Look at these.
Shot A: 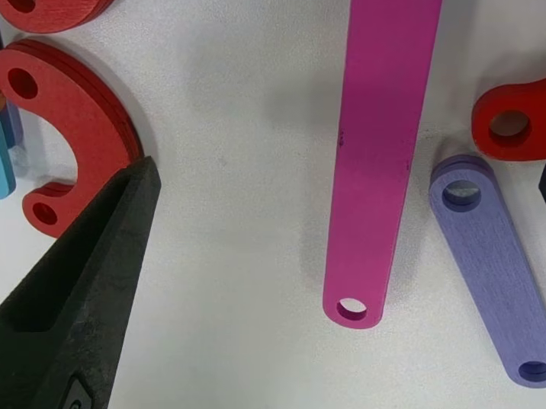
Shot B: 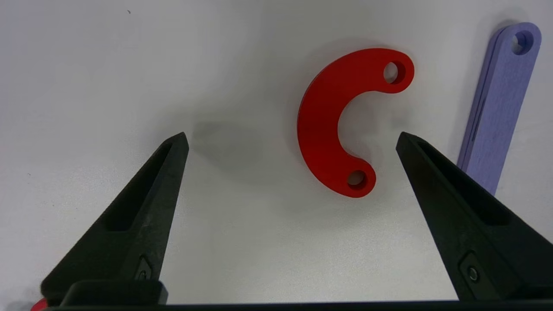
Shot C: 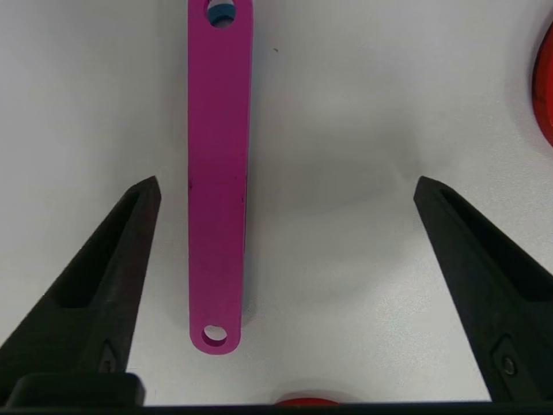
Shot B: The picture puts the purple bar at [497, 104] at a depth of 0.124 meters.
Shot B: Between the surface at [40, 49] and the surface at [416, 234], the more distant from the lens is the surface at [416, 234].
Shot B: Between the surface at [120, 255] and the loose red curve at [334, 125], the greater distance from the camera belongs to the loose red curve at [334, 125].
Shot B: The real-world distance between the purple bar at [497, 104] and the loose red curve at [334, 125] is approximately 0.073 meters.
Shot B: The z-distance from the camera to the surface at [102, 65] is 0.126 meters.
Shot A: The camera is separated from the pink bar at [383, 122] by 0.120 meters.
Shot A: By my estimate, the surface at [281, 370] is 0.204 meters from the camera.
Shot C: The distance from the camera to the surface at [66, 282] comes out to 0.080 meters.
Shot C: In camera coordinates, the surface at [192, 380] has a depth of 0.166 meters.
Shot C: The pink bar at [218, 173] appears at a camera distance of 0.122 meters.
